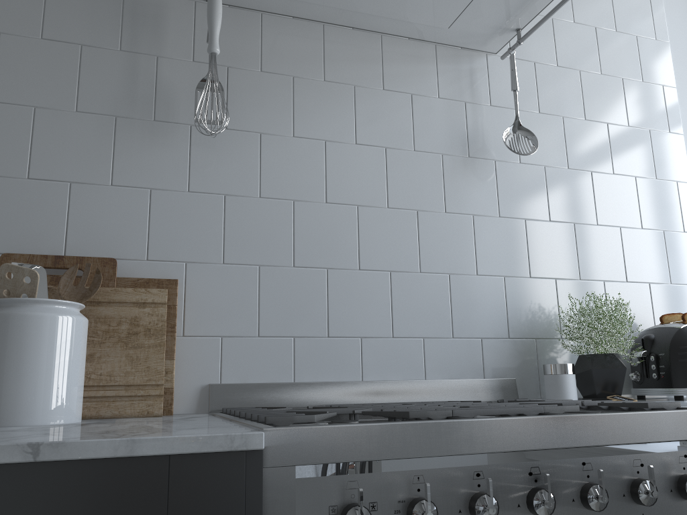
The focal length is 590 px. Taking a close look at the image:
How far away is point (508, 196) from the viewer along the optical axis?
1.67m

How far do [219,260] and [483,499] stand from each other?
2.66ft

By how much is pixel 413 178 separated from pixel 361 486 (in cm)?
98

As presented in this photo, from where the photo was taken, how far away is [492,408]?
0.99 meters

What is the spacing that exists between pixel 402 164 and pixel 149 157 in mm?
640

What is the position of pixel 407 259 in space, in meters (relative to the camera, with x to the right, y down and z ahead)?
(0.16, 0.01, 1.53)

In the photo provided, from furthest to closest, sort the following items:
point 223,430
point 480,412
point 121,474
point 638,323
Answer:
point 638,323 → point 480,412 → point 223,430 → point 121,474

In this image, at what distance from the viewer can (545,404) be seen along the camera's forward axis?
1105 mm

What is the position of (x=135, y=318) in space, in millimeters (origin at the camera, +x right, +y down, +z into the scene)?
(-423, 125, 1208)

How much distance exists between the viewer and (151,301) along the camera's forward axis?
4.03 ft

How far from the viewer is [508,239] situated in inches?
64.5

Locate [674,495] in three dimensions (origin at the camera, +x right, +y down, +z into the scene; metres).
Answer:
(0.50, 0.36, 0.91)

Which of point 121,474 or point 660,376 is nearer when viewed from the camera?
point 121,474

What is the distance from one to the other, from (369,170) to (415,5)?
0.44 metres

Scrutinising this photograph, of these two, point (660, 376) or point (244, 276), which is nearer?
point (244, 276)

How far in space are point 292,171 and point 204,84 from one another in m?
0.29

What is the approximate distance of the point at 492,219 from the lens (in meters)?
1.63

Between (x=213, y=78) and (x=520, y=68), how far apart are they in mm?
935

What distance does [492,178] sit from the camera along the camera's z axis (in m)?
1.66

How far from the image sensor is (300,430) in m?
0.75

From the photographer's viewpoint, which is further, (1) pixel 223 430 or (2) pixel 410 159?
(2) pixel 410 159

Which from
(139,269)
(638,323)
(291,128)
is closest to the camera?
(139,269)

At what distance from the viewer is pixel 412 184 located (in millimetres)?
1577
